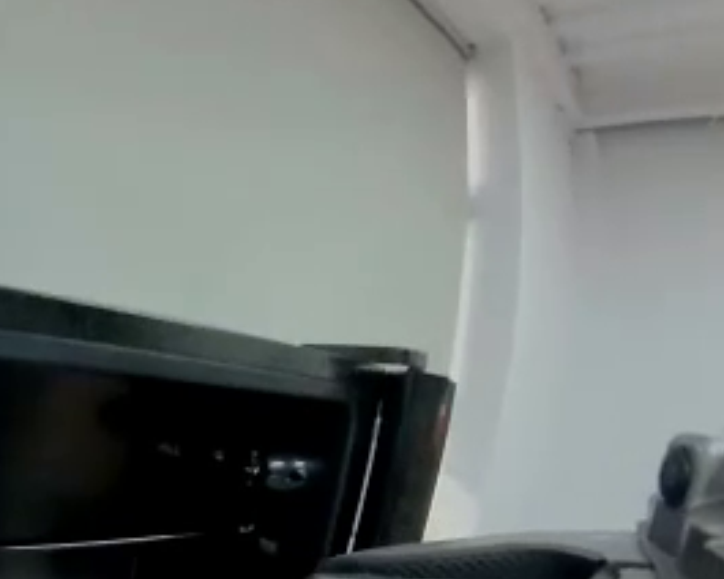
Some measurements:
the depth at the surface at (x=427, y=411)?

33.7 cm

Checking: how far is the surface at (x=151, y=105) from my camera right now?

77.6 cm

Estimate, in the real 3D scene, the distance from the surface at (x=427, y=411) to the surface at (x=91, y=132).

75.4 cm

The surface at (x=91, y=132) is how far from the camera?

67.1 cm

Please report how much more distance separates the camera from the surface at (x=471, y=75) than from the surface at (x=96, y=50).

132.4 cm

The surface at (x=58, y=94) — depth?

62.4 cm

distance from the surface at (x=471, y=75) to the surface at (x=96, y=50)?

172.8 cm

